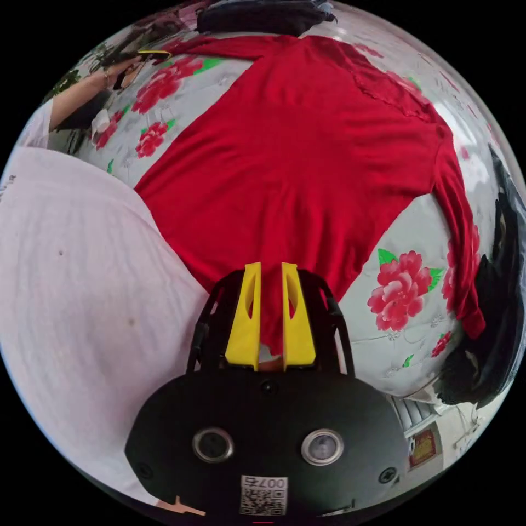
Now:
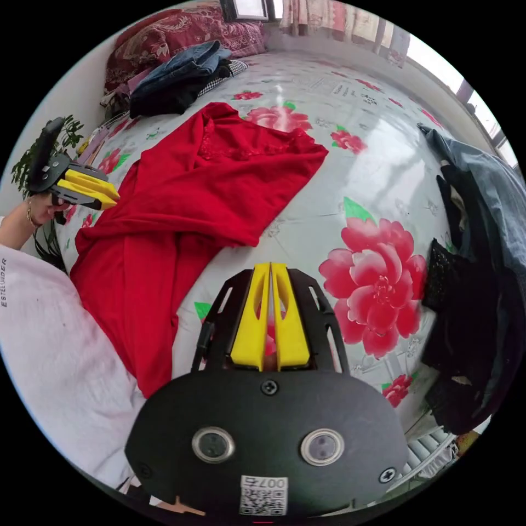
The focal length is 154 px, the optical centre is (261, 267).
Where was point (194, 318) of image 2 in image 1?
[375, 262]
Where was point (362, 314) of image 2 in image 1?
[453, 280]
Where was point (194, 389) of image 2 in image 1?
on the gripper
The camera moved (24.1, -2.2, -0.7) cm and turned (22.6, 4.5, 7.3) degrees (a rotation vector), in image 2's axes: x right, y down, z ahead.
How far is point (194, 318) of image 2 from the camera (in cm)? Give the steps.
Same point in image 1: (375, 262)
Lens distortion: too large to triangulate
Depth by eye ≈ 19.4 cm
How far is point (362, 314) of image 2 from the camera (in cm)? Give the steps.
Same point in image 1: (453, 280)
Lens distortion: too large to triangulate
Depth by eye ≈ 17.8 cm
